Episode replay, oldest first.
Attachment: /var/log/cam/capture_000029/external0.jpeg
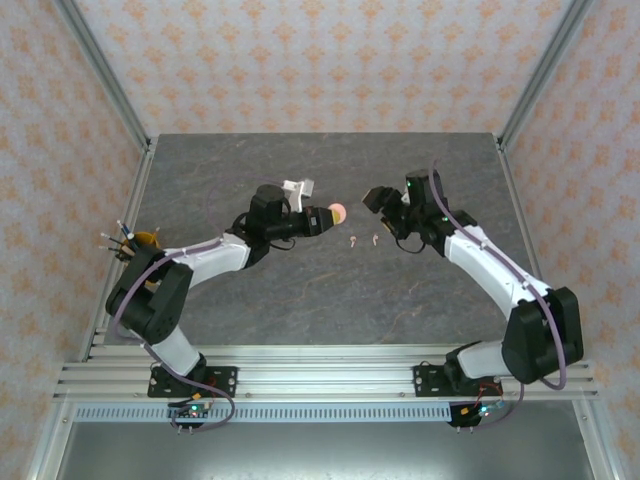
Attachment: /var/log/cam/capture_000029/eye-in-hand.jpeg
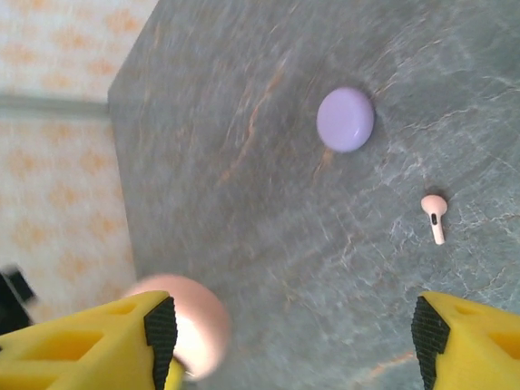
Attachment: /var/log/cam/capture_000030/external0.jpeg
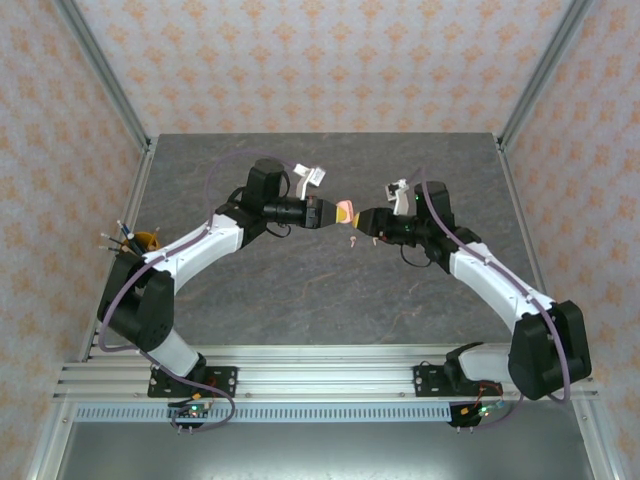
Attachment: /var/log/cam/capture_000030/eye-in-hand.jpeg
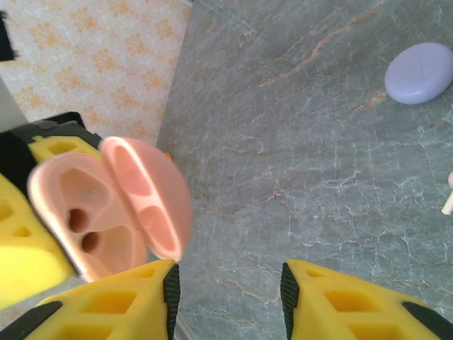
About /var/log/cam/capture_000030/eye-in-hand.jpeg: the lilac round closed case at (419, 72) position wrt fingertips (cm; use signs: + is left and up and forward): -15.0, 4.5, 16.0
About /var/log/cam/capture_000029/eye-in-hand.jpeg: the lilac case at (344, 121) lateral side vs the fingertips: right
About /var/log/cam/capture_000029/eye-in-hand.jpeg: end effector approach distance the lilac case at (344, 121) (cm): 18.8
